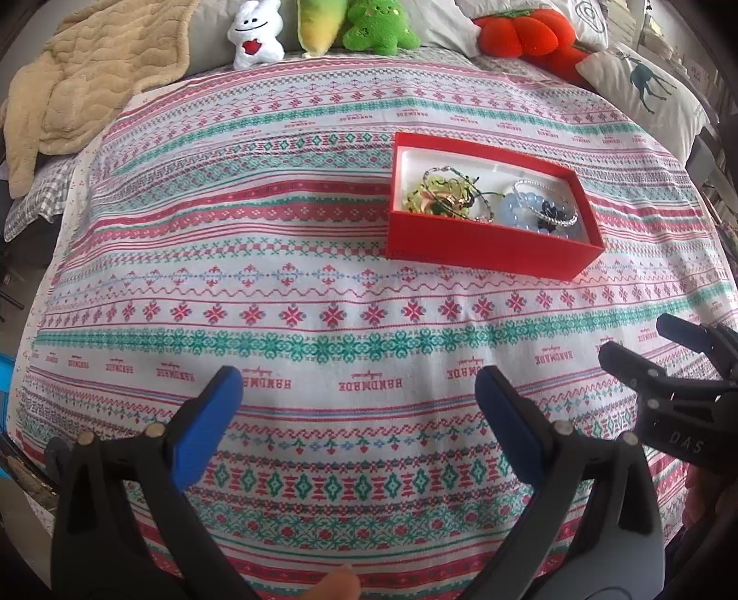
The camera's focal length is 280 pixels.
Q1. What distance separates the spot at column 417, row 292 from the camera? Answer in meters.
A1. The distance from the camera to the spot at column 417, row 292 is 0.207 m.

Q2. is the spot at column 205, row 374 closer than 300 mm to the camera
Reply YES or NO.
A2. YES

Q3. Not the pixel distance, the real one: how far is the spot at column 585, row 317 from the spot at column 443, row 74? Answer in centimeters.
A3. From the spot at column 585, row 317 to the spot at column 443, row 74 it is 39.5 cm.

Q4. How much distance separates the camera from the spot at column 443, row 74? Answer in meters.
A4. The estimated depth of the spot at column 443, row 74 from the camera is 0.333 m.

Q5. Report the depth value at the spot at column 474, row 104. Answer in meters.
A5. From the viewpoint of this photo, the spot at column 474, row 104 is 0.318 m away.

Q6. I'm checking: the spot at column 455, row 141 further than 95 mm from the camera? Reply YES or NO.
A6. YES

